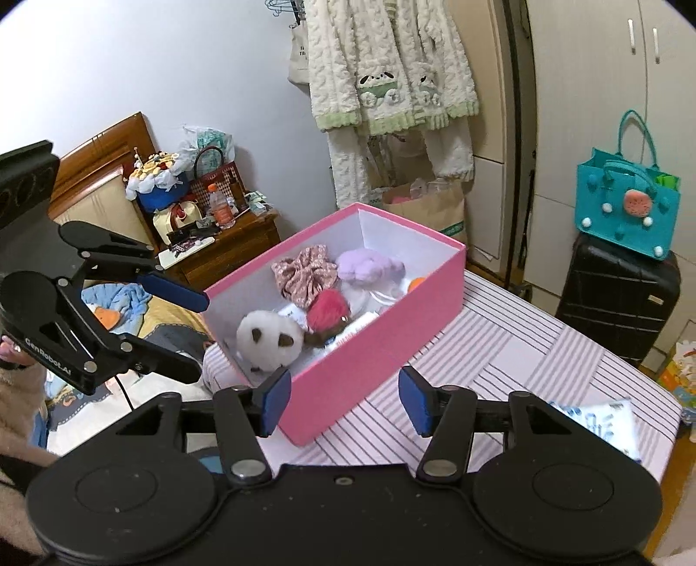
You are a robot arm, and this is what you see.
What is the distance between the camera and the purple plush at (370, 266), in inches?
~15.6 in.
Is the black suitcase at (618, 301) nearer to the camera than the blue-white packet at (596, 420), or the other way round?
The blue-white packet.
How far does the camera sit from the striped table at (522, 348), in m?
~0.356 m.
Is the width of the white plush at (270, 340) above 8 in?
No.
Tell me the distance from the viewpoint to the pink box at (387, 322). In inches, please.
~12.3 in.
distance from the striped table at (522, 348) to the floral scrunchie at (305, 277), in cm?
~29.3 cm.
